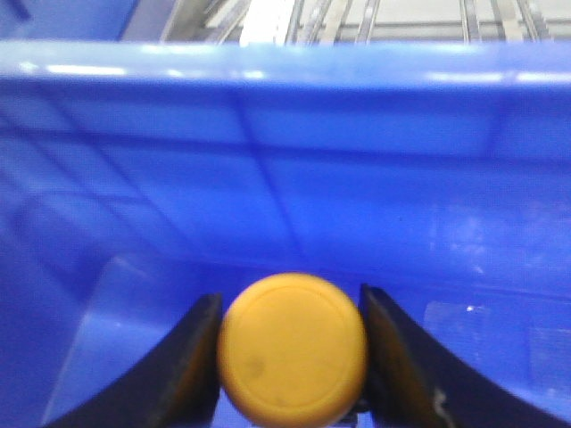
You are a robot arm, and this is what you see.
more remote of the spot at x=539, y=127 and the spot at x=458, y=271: The spot at x=458, y=271
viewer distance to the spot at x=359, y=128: 12.6 centimeters
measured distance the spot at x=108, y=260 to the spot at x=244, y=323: 19.8 centimeters
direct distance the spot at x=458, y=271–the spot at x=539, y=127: 11.0 centimeters
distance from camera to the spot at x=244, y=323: 10.4 centimeters
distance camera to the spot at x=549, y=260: 18.2 centimeters
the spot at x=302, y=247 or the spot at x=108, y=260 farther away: The spot at x=108, y=260
